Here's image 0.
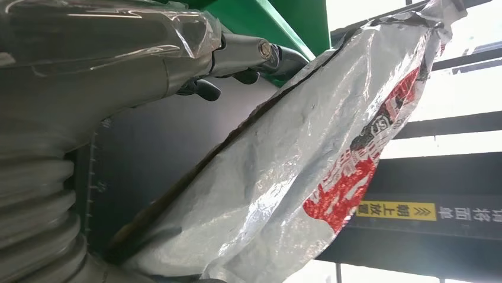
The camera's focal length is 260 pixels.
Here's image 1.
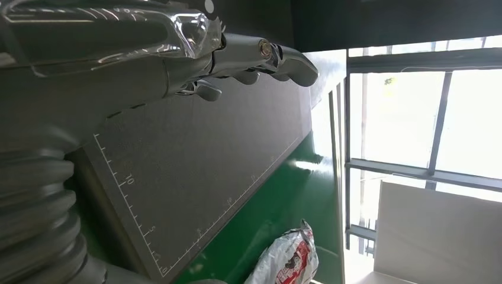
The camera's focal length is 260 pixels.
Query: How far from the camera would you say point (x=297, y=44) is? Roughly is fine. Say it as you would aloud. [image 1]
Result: three hundred ninety-nine millimetres
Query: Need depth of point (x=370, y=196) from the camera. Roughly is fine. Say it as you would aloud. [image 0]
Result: three hundred seventy-five millimetres
